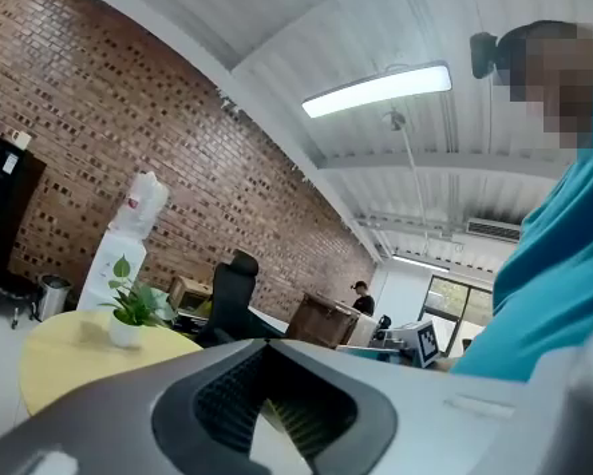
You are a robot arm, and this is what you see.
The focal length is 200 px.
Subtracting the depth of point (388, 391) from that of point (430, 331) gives 9.5 inches.
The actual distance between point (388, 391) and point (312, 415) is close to 1.4 inches.
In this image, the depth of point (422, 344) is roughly 11.0 inches.
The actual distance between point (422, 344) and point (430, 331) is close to 1.3 inches.
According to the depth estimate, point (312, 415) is 2.7 inches from the camera.
